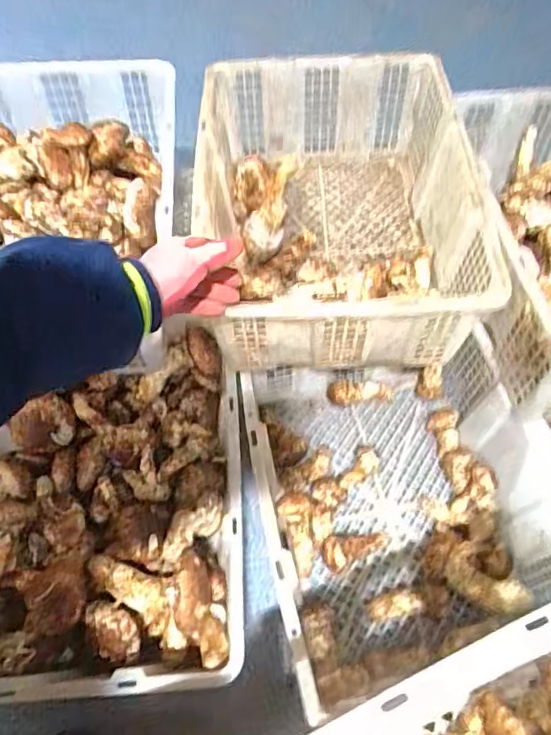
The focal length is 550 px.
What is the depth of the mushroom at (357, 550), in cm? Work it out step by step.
Opposite edges: (326, 566), (381, 532)
Real size ≈ 8.7 cm
Apparent size = √((381 - 326)² + (566 - 532)²) = 65 px
Distance = focal length × real size / apparent size = 550 × 8.7 / 65 = 73.6 cm
